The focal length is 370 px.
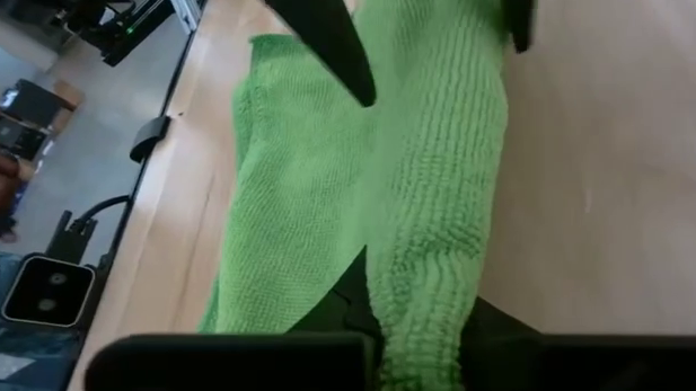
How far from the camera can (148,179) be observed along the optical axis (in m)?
0.314

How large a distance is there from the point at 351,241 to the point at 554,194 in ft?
0.239

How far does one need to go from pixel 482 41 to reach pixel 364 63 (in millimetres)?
36

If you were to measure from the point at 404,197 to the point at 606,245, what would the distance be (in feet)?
0.201

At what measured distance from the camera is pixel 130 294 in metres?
0.248

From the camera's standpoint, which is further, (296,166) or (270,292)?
(296,166)

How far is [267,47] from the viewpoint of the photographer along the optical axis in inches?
9.33

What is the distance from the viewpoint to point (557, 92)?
4.96 inches

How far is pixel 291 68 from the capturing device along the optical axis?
22.0 cm

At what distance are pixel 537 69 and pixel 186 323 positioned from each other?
20.5cm

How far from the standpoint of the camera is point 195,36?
41.3 centimetres

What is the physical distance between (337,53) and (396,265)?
0.232 feet

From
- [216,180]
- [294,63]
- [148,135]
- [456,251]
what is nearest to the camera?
[456,251]

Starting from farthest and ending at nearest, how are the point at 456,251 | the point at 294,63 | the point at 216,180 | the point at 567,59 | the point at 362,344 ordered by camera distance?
the point at 216,180
the point at 294,63
the point at 567,59
the point at 456,251
the point at 362,344

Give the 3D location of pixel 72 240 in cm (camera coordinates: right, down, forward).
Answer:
(-21.0, 3.4, 27.6)

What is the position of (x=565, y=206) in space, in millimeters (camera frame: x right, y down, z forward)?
(65, 3, 109)

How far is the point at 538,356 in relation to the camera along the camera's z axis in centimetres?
3.5

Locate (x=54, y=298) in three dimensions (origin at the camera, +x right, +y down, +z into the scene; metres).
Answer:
(-0.203, 0.071, 0.250)

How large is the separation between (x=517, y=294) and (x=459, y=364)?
62 millimetres

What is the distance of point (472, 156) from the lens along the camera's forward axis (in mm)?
86

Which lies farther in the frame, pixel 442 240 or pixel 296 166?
pixel 296 166

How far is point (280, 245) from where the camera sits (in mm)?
163

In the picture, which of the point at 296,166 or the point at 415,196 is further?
the point at 296,166
